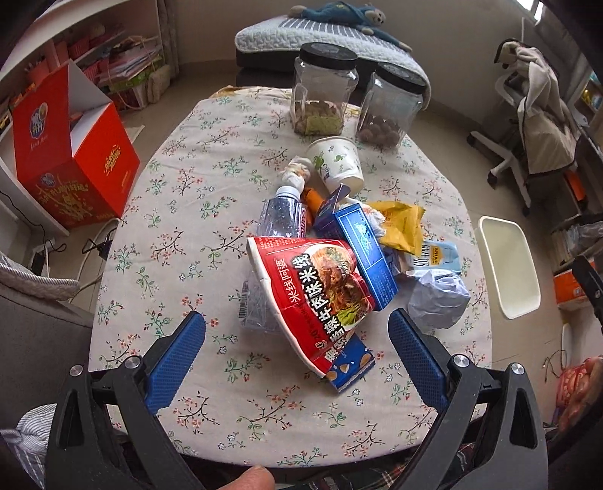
Prompt: Is the surface at (379, 392) farther from the camera than the surface at (234, 178), or is it the other way around?
1. the surface at (234, 178) 2. the surface at (379, 392)
Response: 1. the surface at (234, 178)

Prompt: When you look at this photo, can you tell me which of the two, the surface at (179, 89) or the surface at (444, 323), is positioned farther away from the camera that took it?
1. the surface at (444, 323) 2. the surface at (179, 89)
Response: 2. the surface at (179, 89)

Prompt: If I'm looking through this camera, how far away is the surface at (175, 100)?
1. 83.4 centimetres 2. 42.0 centimetres
Response: 1. 83.4 centimetres

Prompt: What distance is there between the surface at (362, 250) and the surface at (444, 323)?
1. 13.8 centimetres 2. 22.6 centimetres 3. 8.4 centimetres
Response: 1. 13.8 centimetres

Prompt: Can you tell how far the surface at (362, 250) is from the camera?
1. 31.0 centimetres 2. 22.1 centimetres
Response: 2. 22.1 centimetres

Prompt: Estimate the camera's range to the surface at (474, 119).
1. 99.7 centimetres 2. 59.9 centimetres
Response: 1. 99.7 centimetres

